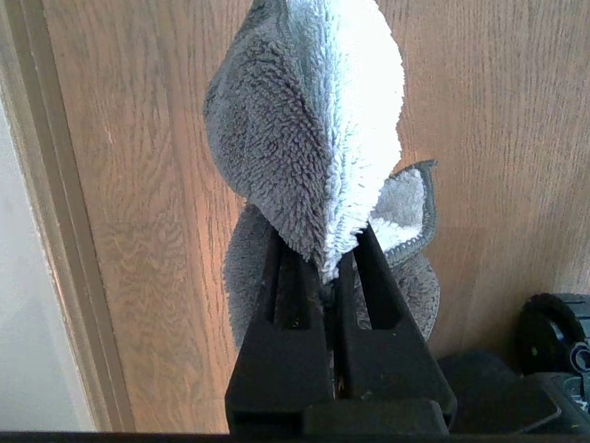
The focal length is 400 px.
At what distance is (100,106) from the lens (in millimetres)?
436

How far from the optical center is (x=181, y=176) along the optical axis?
0.472 metres

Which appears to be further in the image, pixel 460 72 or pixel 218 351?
pixel 218 351

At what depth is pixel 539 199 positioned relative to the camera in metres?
0.493

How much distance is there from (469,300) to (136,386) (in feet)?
1.656

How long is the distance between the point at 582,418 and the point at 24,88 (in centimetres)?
57.2

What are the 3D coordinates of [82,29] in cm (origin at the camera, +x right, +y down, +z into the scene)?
(-21.8, -19.6, 40.5)

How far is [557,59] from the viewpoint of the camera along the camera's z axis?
43.0cm

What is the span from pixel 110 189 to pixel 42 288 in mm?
133

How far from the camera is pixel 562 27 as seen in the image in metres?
0.416

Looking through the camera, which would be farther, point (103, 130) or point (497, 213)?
point (497, 213)

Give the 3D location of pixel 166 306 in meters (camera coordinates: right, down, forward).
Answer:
(-0.177, 0.118, 0.545)

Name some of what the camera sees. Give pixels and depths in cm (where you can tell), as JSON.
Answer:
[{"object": "cloth", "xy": [307, 123]}, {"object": "floor", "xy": [504, 123], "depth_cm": 45.6}, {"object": "pale skirting strip", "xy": [44, 185], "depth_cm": 40.8}]

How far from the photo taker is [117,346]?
569 millimetres

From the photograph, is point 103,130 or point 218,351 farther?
point 218,351

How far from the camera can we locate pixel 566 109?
1.477 feet

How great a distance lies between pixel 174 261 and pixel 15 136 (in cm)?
22.5

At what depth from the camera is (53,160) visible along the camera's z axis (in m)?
0.418
